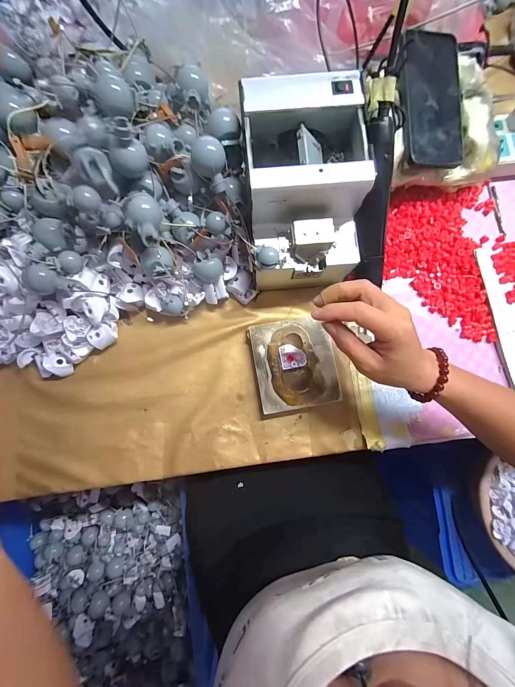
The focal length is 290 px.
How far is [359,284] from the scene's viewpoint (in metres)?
0.247

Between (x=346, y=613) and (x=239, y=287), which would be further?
(x=239, y=287)

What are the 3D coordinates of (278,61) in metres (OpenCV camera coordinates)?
(0.029, -0.393, 0.400)

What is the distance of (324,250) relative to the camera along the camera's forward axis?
33.1 cm

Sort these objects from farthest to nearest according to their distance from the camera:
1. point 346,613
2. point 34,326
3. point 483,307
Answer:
point 483,307, point 34,326, point 346,613

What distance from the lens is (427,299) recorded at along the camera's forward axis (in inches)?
16.33

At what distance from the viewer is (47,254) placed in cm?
32.4

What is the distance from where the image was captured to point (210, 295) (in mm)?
384

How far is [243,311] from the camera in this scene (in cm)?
40.6

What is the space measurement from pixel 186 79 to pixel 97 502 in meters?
0.720

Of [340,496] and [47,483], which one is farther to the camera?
[340,496]

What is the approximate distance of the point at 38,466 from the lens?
0.382 meters

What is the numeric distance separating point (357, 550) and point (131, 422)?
1.448ft

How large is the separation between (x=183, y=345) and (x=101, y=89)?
0.282 meters

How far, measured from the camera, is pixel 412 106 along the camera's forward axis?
0.366 meters

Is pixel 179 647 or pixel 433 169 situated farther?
pixel 179 647

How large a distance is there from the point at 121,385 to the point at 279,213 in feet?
1.003

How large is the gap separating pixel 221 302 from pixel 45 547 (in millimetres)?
684

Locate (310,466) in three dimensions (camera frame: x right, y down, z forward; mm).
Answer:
(102, 237, 554)

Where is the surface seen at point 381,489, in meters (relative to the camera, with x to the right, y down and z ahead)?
(0.222, 0.261, 0.515)

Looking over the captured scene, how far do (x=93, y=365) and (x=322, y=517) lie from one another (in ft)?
1.552

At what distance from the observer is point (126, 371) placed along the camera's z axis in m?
0.398

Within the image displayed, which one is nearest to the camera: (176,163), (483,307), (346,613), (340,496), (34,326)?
(346,613)
